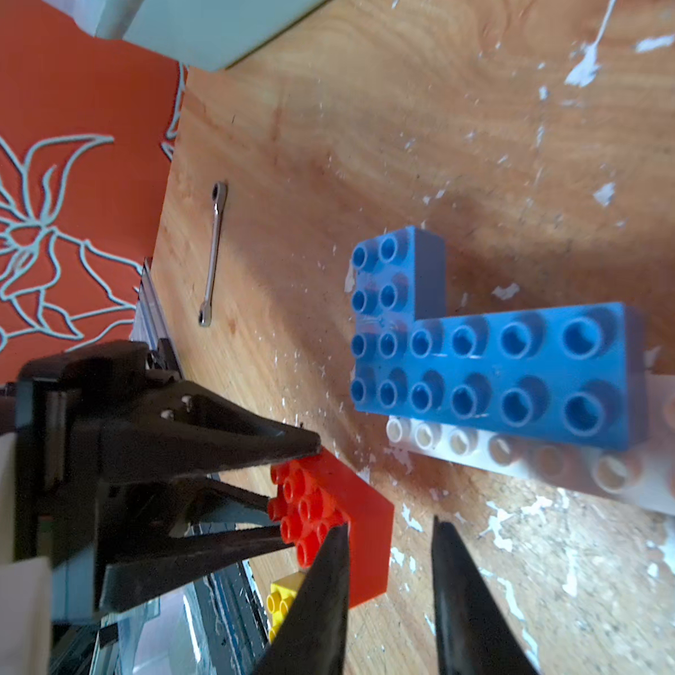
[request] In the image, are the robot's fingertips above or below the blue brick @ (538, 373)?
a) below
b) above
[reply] a
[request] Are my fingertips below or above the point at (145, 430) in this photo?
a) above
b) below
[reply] b
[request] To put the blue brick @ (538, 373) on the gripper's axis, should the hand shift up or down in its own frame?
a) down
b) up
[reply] b
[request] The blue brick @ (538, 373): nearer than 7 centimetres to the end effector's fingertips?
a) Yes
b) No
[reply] a
